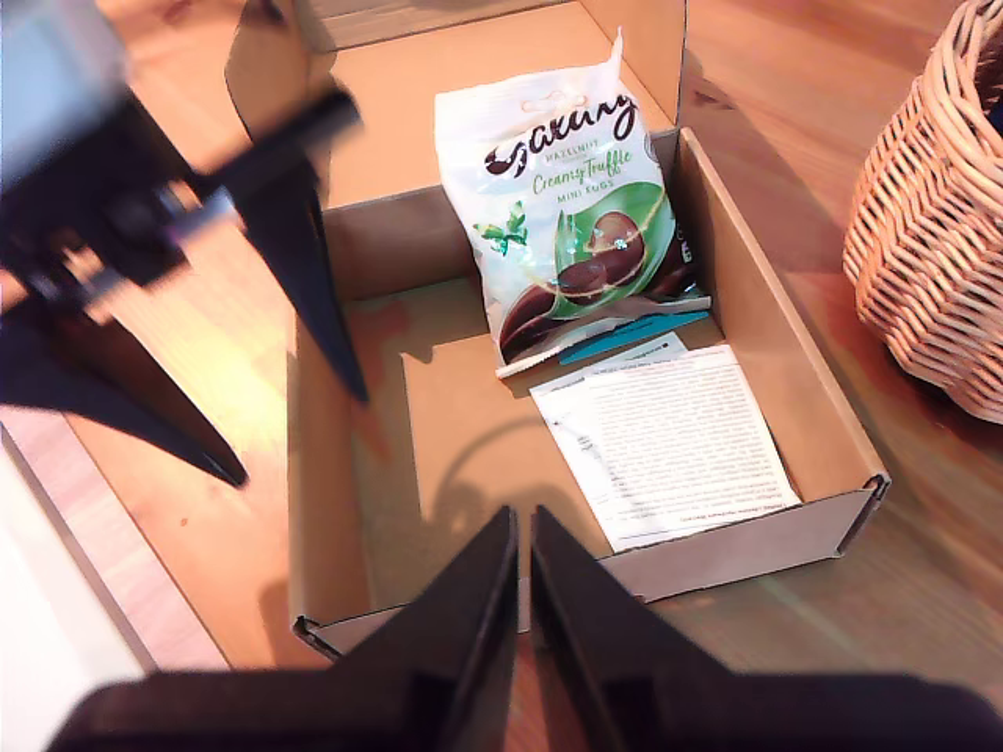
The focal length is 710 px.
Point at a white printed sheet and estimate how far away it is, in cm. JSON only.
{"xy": [666, 441], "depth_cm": 32.2}
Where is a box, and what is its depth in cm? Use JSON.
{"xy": [737, 549], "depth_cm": 25.2}
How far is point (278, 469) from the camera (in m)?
0.339
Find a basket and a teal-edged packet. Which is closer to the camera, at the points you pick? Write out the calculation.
Basket: at (941, 220), depth ≈ 25.2 cm
Teal-edged packet: at (635, 332), depth ≈ 35.7 cm
Comparison: 25.2 < 35.7
Closer to the camera: basket
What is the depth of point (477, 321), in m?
0.375
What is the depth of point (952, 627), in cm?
26.6
